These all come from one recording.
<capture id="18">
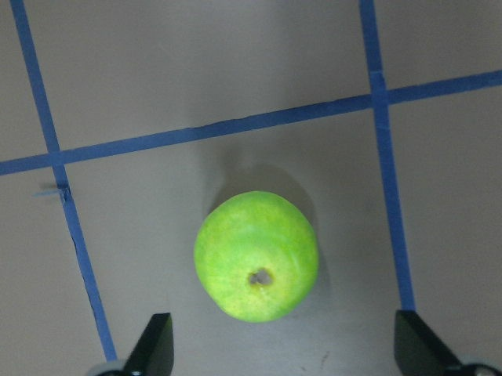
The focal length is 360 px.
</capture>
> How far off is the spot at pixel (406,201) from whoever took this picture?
253 millimetres
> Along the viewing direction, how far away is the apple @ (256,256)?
205 millimetres
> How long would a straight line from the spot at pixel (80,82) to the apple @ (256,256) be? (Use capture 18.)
175 millimetres
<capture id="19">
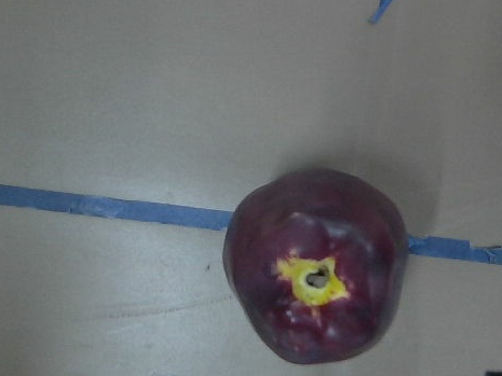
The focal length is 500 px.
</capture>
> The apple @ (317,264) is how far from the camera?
170 millimetres
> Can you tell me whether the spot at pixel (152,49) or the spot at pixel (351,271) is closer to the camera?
The spot at pixel (351,271)
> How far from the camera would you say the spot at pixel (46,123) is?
250 millimetres
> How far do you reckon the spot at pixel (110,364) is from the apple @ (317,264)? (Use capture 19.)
147 millimetres
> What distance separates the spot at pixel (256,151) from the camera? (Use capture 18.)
255 millimetres
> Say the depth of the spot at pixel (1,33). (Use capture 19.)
248 millimetres
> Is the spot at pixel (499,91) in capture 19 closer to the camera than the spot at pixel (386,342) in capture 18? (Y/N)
Y
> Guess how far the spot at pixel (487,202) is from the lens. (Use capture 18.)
250 millimetres
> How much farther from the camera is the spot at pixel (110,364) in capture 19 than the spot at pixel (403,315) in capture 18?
125 millimetres
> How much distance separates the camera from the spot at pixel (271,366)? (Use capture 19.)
251 millimetres
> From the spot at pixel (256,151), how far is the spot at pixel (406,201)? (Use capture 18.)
110 millimetres
